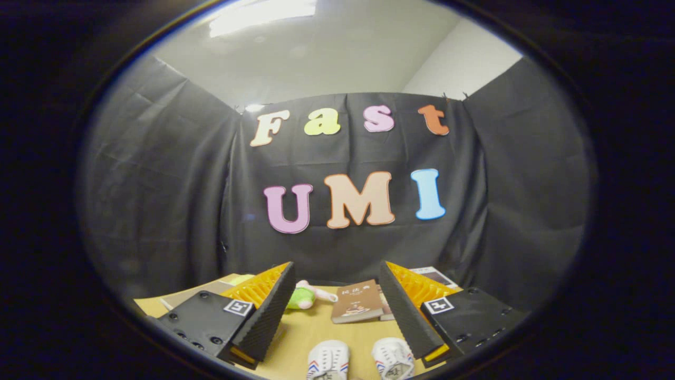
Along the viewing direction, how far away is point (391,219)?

Approximately 88.9 cm.

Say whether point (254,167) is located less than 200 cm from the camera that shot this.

Yes.

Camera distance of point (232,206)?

Approximately 96.3 cm.

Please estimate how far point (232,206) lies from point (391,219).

Approximately 97.2 cm.

